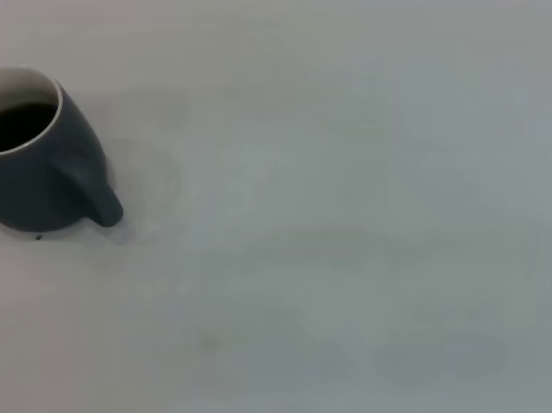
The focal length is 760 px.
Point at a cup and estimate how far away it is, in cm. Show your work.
Location: (33, 156)
Opposite edges: (33, 71), (45, 230)
Size in the image = sqrt((45 - 33)^2 + (230 - 71)^2) = 159 px
Real size: about 10.9 cm
Distance = focal length * real size / size in the image = 760 * 10.9 / 159 = 52.1 cm
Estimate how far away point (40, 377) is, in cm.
50.1
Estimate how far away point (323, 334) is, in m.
0.520
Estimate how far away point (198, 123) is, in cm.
61.0
